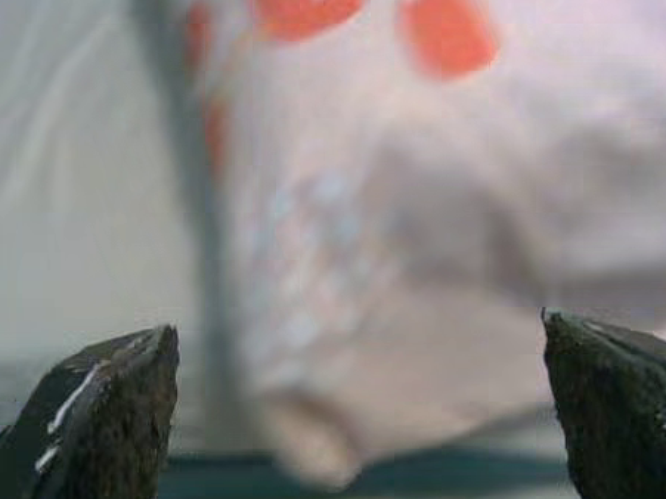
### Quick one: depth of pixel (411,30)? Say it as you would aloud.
Thirty centimetres

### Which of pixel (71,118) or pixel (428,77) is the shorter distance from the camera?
Pixel (428,77)

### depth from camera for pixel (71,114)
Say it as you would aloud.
Sixty-three centimetres

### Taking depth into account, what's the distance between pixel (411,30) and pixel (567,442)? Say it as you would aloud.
Twenty-four centimetres

